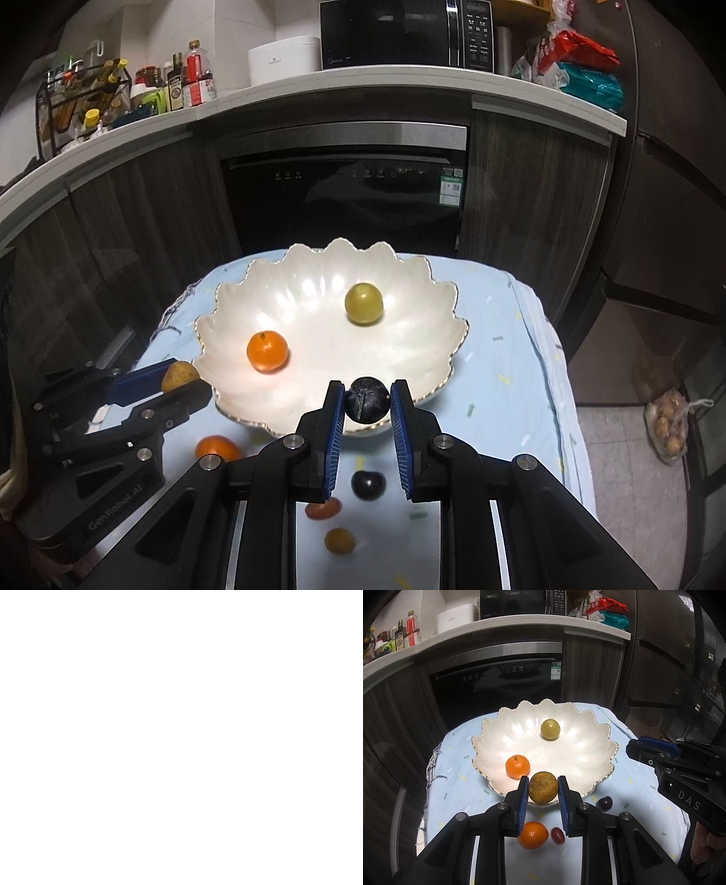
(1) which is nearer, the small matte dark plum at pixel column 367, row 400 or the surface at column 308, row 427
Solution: surface at column 308, row 427
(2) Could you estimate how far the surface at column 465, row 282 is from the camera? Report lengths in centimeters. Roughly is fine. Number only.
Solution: 40
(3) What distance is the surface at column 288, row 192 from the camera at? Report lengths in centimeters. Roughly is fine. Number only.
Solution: 60
